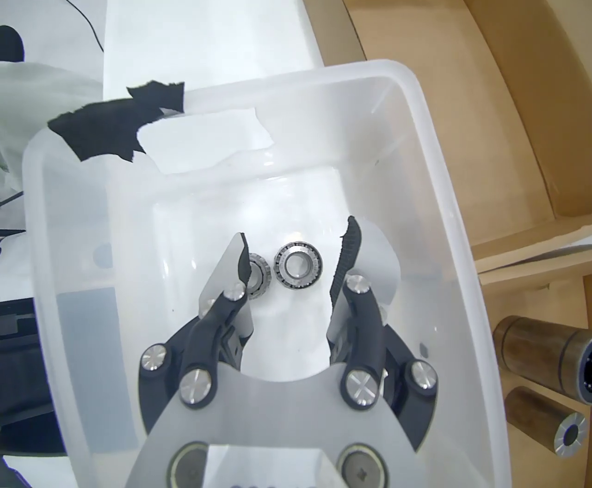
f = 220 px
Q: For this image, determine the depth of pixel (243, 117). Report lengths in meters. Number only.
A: 0.117
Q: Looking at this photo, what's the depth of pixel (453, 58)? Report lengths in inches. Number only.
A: 8.3
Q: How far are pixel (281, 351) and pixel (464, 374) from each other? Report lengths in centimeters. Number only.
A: 12.5
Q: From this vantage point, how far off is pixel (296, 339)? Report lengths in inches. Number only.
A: 7.2
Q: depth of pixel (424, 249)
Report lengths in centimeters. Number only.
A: 11.6
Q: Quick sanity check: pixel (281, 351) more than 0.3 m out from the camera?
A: no
